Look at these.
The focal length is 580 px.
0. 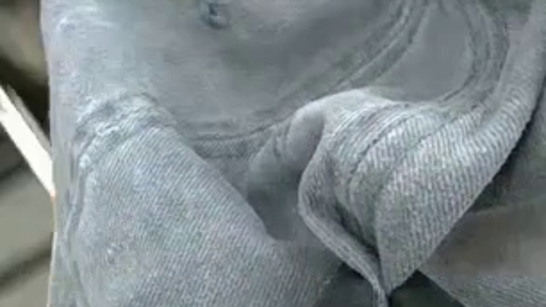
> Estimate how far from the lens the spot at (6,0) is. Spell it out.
fifty-four centimetres
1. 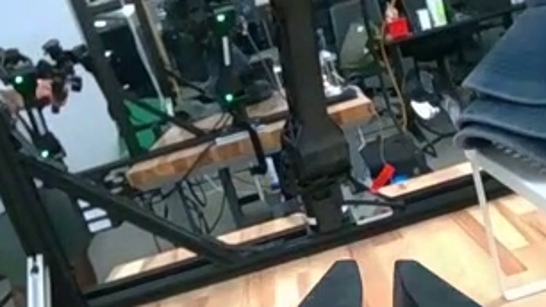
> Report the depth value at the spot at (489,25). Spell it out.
four hundred four centimetres
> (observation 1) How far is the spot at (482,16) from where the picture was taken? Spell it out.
four hundred three centimetres
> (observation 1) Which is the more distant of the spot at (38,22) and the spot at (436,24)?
the spot at (436,24)
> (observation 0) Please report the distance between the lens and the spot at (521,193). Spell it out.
ten centimetres
